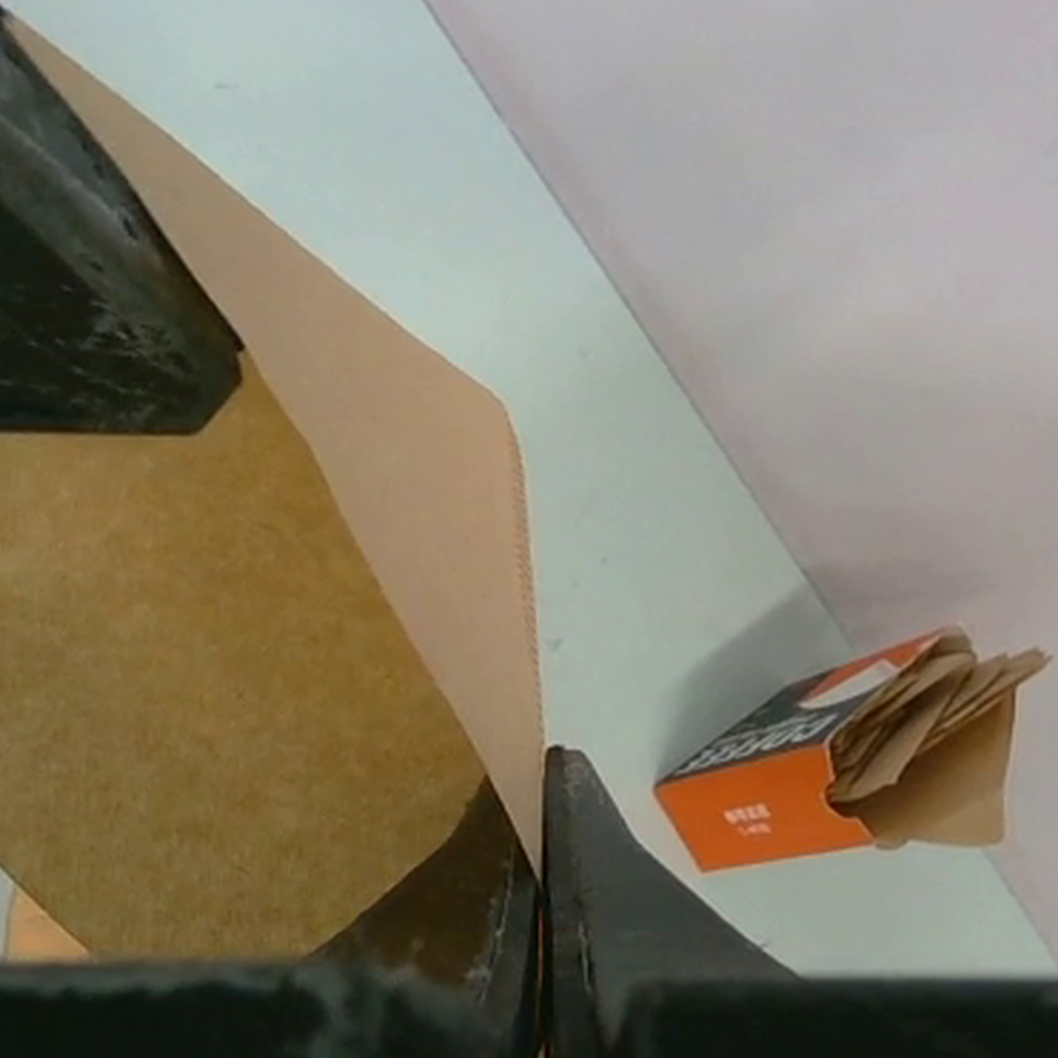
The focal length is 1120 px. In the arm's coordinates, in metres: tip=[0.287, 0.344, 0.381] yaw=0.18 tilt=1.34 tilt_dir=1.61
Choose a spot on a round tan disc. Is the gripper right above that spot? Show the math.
Round tan disc: at (129, 643)
Spot straight below the gripper: (98, 1007)
Error right in the image ≈ -0.050 m (measured parallel to the ground, though from here the point appears right of the landing spot)
Error up in the image ≈ 0.019 m
Image right, in the arm's axes = (cos(yaw), sin(yaw)) = (cos(0.18), sin(0.18)) = (0.984, 0.179)
Image up, in the arm's axes = (-sin(yaw), cos(yaw)) = (-0.179, 0.984)
Move = error right * image right + error up * image up = -0.050 * (0.984, 0.179) + 0.019 * (-0.179, 0.984) = (-0.053, 0.010) m
Goal = tip + move = (0.287, 0.344) + (-0.053, 0.010) = (0.234, 0.354) m
Length of the move = sqrt((-0.053)^2 + 0.010^2) = 0.054 m
Lined up (within 0.02 m)? 0.054 >= 0.02, so no
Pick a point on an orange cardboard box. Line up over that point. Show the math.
Orange cardboard box: at (885, 748)
Spot straight below the gripper: (98, 1007)
Error right in the image ≈ 0.314 m
Error up in the image ≈ 0.120 m
Image right, in the arm's axes = (cos(yaw), sin(yaw)) = (cos(0.18), sin(0.18)) = (0.984, 0.179)
Image up, in the arm's axes = (-sin(yaw), cos(yaw)) = (-0.179, 0.984)
Move = error right * image right + error up * image up = 0.314 * (0.984, 0.179) + 0.120 * (-0.179, 0.984) = (0.287, 0.174) m
Goal = tip + move = (0.287, 0.344) + (0.287, 0.174) = (0.574, 0.518) m
Length of the move = sqrt(0.287^2 + 0.174^2) = 0.336 m
Lined up to begin with (within 0.02 m)? 0.336 >= 0.02, so no
